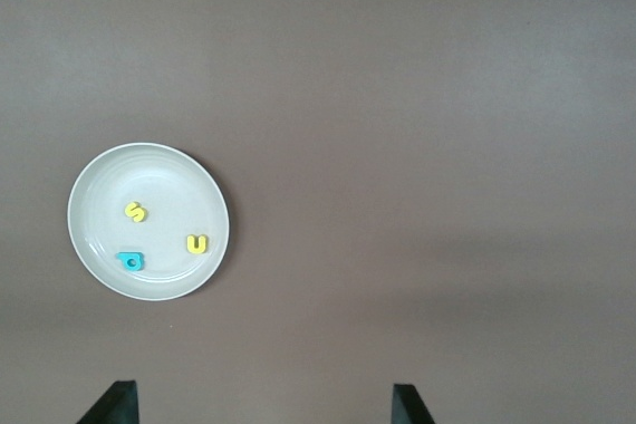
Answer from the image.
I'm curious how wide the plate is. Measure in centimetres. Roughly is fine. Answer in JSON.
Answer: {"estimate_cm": 20}
